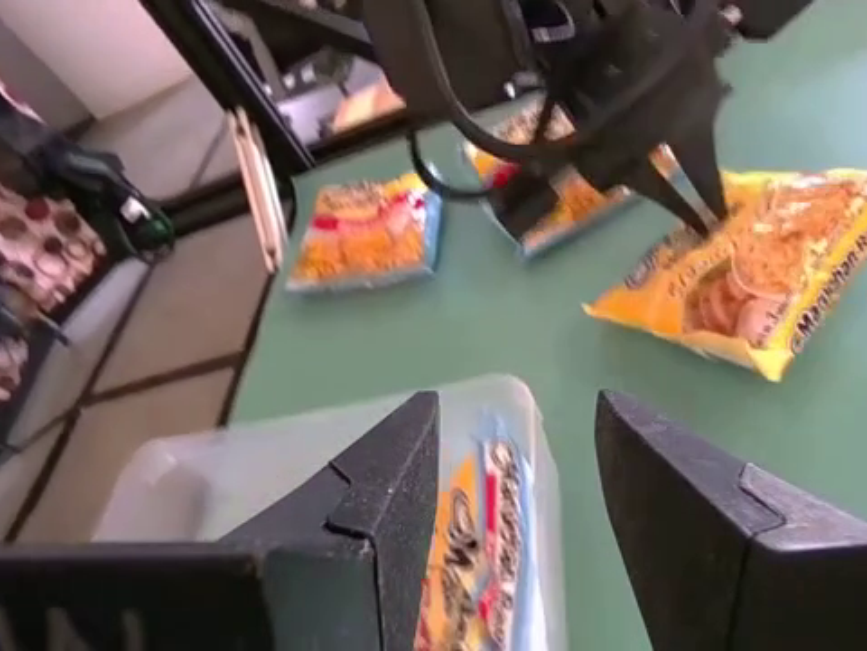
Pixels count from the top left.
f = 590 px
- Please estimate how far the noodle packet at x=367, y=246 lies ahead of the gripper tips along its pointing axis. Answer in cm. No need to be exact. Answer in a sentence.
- Looking down the gripper's axis, the fingertips are behind the noodle packet at x=367, y=246 by 35 centimetres.
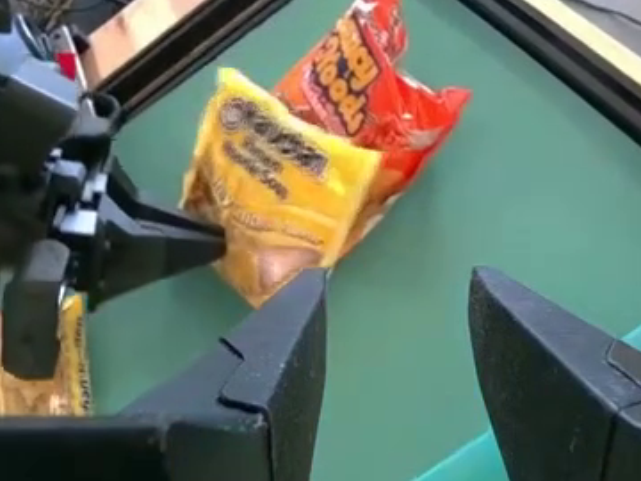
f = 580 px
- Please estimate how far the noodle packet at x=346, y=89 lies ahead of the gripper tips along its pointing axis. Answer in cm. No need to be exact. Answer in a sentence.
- Looking down the gripper's axis, the fingertips are behind the noodle packet at x=346, y=89 by 24 centimetres.
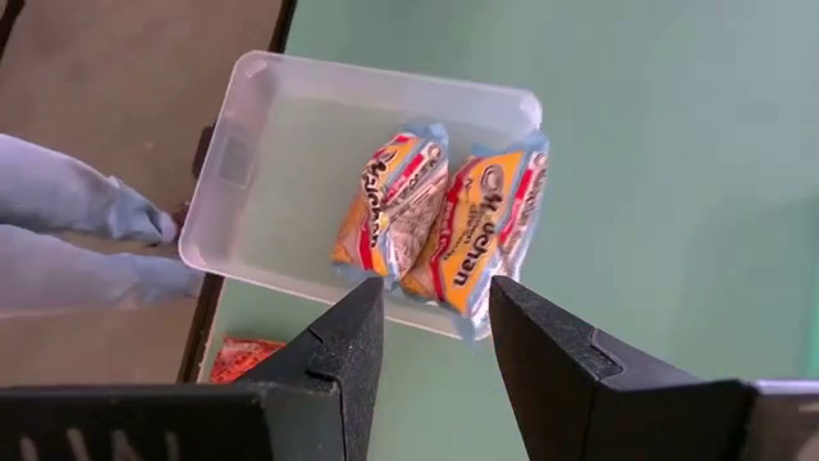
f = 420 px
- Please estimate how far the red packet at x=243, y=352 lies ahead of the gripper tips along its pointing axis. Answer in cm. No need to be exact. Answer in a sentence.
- Looking down the gripper's axis, the fingertips are behind the red packet at x=243, y=352 by 19 centimetres.
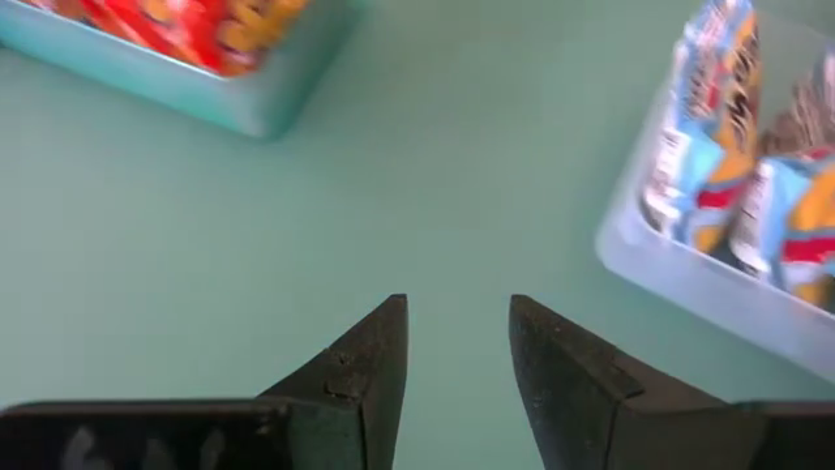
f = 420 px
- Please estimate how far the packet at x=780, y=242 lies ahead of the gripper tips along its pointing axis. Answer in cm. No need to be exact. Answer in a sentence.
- Looking down the gripper's axis, the fingertips are behind the packet at x=780, y=242 by 11 centimetres.
